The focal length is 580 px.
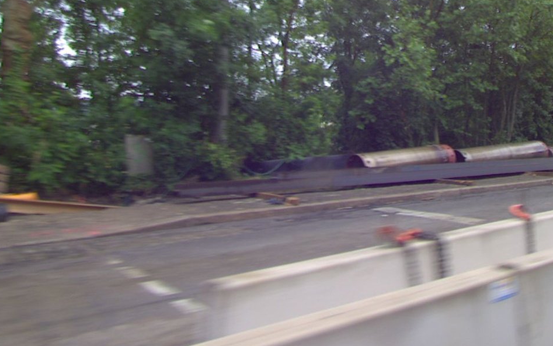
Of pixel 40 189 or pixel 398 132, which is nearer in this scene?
pixel 40 189

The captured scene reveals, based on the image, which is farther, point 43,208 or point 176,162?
point 176,162

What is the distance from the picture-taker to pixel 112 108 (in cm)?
1294

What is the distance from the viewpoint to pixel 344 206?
33.3 feet

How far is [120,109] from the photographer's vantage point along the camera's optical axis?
40.0 ft

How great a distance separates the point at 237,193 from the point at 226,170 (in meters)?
1.72

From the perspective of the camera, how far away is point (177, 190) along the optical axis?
401 inches

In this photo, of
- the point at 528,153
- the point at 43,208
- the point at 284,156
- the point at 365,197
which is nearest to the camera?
the point at 43,208

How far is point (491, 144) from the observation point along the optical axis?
753 inches

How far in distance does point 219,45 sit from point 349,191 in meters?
3.91

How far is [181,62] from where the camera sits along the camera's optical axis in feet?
37.7

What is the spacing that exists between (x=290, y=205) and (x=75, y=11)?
20.4 feet

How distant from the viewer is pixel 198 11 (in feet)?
38.7

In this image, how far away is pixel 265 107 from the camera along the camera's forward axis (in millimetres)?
15516

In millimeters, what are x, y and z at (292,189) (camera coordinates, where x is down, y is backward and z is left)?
(311, -11993, -349)

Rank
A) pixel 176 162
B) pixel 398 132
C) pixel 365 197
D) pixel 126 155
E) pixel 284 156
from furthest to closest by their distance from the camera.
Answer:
1. pixel 398 132
2. pixel 284 156
3. pixel 176 162
4. pixel 126 155
5. pixel 365 197

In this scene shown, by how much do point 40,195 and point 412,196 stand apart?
22.9ft

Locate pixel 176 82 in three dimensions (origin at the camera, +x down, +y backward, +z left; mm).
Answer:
(-2224, -14927, 2523)

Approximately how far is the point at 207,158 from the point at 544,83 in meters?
12.6

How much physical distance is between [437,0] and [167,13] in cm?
1172

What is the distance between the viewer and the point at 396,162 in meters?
13.4

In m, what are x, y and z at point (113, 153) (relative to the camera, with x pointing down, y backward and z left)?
(-0.39, -11.83, 3.18)
